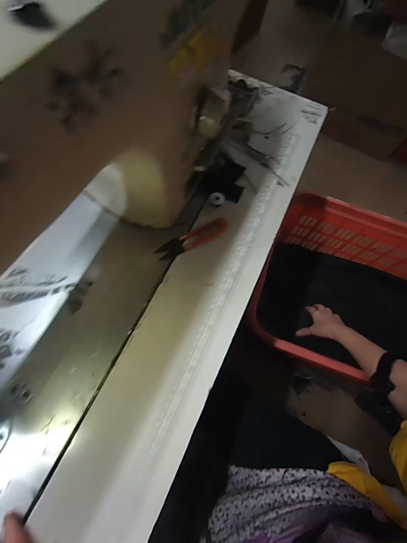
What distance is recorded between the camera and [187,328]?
11.63 inches

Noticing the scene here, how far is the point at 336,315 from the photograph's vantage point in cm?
63.5

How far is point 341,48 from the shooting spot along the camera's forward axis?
1.16 metres

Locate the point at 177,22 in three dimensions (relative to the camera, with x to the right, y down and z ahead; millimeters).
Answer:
(-18, -170, 171)

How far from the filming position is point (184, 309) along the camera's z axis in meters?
0.30

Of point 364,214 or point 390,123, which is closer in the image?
point 364,214

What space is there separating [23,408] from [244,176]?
0.40m

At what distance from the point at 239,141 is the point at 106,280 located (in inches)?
11.68

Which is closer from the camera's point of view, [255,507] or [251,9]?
[255,507]

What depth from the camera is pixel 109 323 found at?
0.963 ft

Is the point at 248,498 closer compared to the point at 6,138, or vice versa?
the point at 6,138

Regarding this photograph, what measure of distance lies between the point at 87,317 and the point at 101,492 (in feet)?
0.56

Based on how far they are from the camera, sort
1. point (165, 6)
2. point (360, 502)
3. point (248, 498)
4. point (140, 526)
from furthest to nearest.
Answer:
1. point (248, 498)
2. point (360, 502)
3. point (140, 526)
4. point (165, 6)

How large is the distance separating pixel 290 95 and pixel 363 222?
41.6 cm

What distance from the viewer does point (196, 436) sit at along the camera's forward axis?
0.48m

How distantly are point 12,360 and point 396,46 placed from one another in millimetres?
1604

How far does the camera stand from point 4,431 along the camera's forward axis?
0.25 metres

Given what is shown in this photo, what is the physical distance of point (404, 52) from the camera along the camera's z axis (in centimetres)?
101.6

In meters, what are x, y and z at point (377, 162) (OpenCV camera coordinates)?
(0.921, -0.578, 1.325)

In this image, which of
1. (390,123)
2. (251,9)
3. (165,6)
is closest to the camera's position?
(165,6)

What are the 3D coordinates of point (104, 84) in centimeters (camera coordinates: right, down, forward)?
(-5.4, -10.3, 13.7)

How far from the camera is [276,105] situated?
1.427ft

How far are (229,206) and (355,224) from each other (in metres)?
0.53
